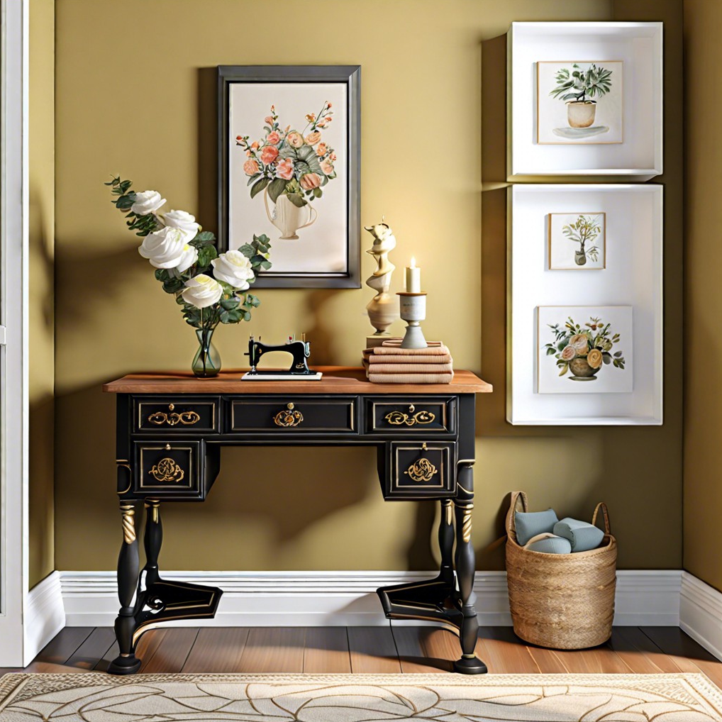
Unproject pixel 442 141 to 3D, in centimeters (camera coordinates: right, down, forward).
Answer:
(30, -81, 286)

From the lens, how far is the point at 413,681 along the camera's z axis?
2389 mm

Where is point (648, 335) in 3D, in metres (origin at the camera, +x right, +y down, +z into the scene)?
(1.06, -0.10, 2.86)

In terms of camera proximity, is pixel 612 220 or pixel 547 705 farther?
pixel 612 220

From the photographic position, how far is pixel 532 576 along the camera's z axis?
265 centimetres

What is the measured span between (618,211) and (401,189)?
80 cm

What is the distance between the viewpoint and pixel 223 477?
2882 mm

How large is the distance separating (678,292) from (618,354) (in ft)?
1.08

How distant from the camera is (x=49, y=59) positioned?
2.76m

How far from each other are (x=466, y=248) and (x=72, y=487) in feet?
5.62

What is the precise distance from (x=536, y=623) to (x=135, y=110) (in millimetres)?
2312

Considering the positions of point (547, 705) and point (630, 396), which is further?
point (630, 396)

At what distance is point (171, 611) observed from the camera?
2.57 meters

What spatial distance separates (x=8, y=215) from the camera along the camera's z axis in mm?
2509

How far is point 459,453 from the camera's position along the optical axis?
8.02ft

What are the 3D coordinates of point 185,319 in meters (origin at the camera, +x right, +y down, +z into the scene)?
(-0.62, -0.15, 2.75)

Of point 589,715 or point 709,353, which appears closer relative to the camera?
point 589,715

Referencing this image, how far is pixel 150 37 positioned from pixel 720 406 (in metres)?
2.40

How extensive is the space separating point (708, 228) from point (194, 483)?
1.95 metres

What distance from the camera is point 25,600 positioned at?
2.53 meters

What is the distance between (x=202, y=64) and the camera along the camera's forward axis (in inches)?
111
